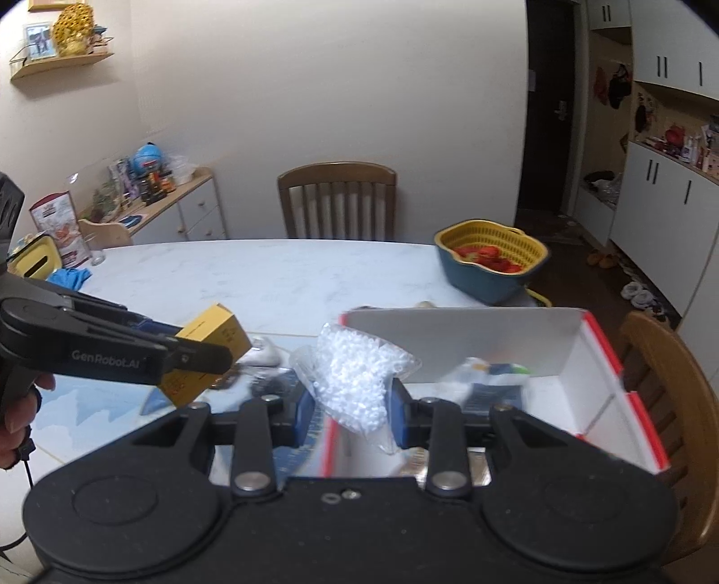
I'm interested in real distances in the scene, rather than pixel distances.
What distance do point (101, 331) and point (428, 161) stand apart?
1.30 meters

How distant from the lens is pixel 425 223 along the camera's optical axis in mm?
1363

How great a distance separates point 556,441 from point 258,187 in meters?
1.45

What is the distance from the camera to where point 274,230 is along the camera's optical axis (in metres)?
1.45

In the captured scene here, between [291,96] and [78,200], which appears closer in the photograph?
[78,200]

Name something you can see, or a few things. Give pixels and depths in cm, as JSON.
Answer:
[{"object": "small dark bag", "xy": [270, 387], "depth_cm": 36.4}, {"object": "open carton", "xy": [598, 360], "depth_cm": 28.4}]

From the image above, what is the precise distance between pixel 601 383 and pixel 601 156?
3.00 meters

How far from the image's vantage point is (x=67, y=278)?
0.62 meters

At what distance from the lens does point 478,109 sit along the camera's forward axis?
1.05 metres

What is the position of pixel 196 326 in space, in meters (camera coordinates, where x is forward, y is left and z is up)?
(0.203, 0.102, -0.013)

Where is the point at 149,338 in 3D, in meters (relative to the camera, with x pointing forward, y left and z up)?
(0.141, 0.098, -0.015)

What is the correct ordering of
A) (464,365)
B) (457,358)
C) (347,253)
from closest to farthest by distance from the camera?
(464,365)
(457,358)
(347,253)

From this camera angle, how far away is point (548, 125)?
7.372ft

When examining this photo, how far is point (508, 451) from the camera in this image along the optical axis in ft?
0.22

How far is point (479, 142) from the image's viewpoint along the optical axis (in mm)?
1130

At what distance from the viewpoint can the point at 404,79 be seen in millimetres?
1021

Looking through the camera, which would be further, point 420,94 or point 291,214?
point 291,214

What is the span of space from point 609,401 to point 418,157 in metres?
1.17
